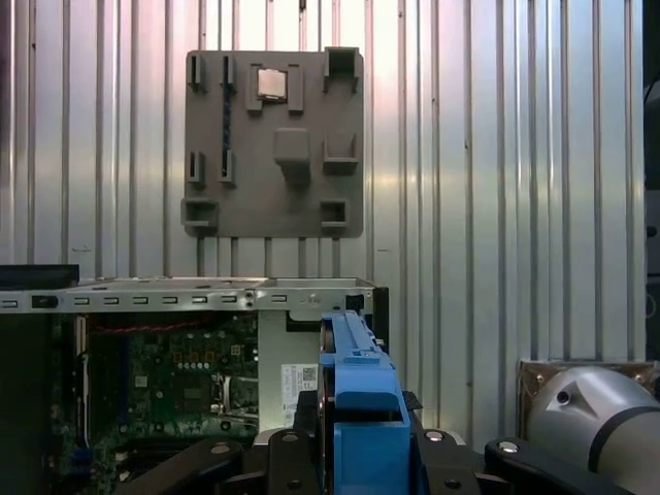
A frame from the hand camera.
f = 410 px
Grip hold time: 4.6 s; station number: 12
Operator: Which is the closer of the two, pixel [388, 322] or pixel [276, 208]?
Robot: pixel [388, 322]
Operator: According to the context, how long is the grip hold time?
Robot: The grip hold time is 4.6 s.
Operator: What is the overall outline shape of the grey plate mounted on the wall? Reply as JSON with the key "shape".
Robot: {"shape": "square"}
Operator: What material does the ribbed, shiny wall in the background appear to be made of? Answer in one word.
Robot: Metal
Operator: How far away from the viewer does pixel [394, 302] sit?
Robot: roughly 0.484 metres
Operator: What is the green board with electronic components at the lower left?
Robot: It is a computer motherboard.
Operator: How far off is the blue carrier @ [358, 396] from whoever took this picture?
Robot: roughly 0.121 metres
